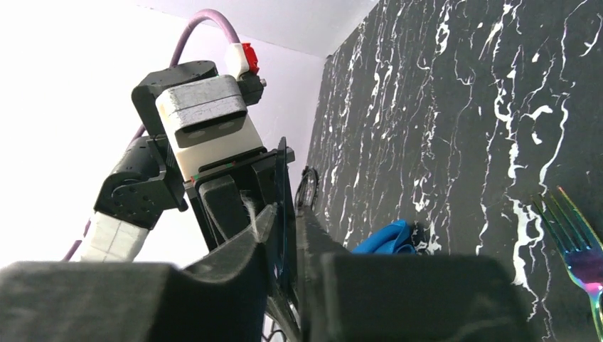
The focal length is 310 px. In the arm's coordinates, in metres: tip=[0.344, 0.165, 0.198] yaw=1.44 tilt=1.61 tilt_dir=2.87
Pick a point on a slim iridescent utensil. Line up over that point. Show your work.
Slim iridescent utensil: at (577, 240)
Where the gripper would land: (575, 266)
Error right in the picture ~ 0.011 m
Error up in the picture ~ 0.011 m
Picture right, in the arm's axes = (cos(yaw), sin(yaw)) = (cos(1.44), sin(1.44)) = (0.130, 0.991)
Picture up, in the arm's axes = (-sin(yaw), cos(yaw)) = (-0.991, 0.130)
Move = error right * picture right + error up * picture up = 0.011 * (0.130, 0.991) + 0.011 * (-0.991, 0.130) = (-0.009, 0.012) m
Target = tip + move = (0.344, 0.165) + (-0.009, 0.012) = (0.335, 0.177) m
Distance to move = sqrt((-0.009)**2 + 0.012**2) = 0.015 m
Lined up before moving (within 0.02 m)? 0.015 < 0.02, so yes
